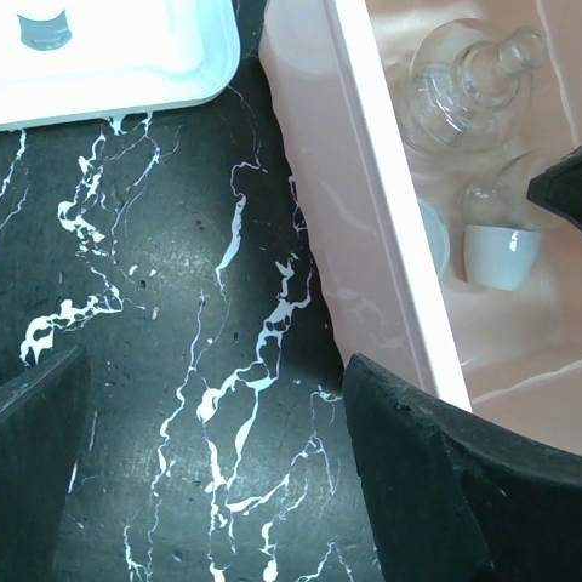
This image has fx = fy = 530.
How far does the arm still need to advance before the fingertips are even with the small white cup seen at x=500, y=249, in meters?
Around 0.151 m forward.
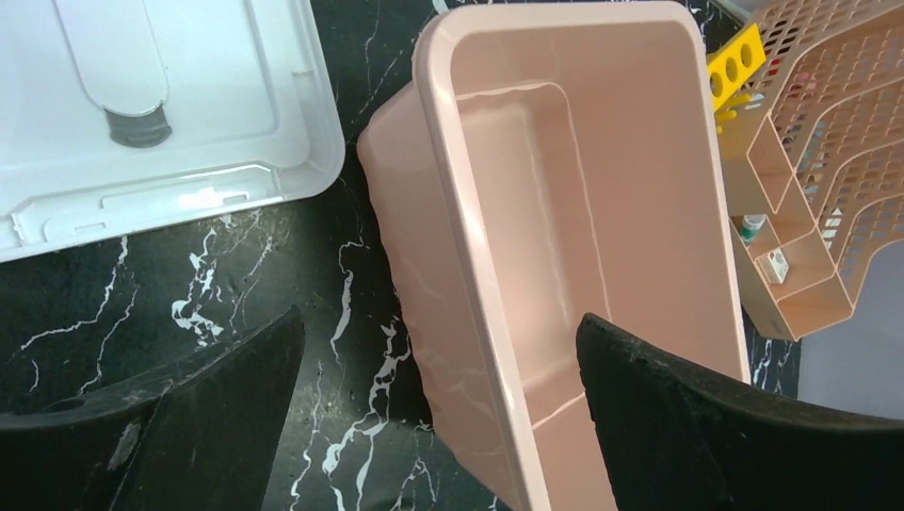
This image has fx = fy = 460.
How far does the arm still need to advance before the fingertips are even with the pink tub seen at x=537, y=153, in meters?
Around 0.248 m forward.
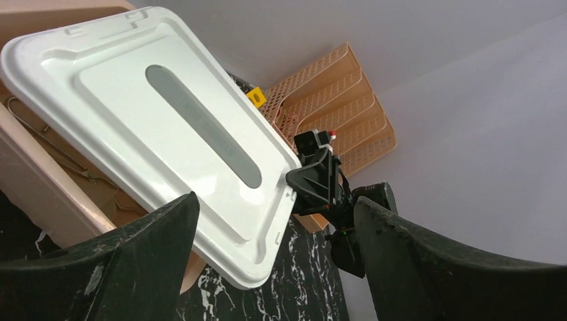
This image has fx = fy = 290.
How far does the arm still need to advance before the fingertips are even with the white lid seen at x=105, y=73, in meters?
Around 0.125 m forward.
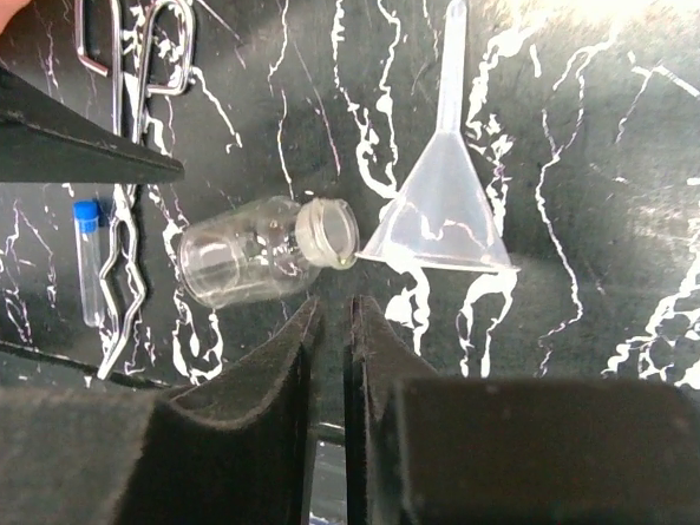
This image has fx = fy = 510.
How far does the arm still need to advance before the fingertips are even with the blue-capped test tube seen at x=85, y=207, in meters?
Around 0.133 m forward.
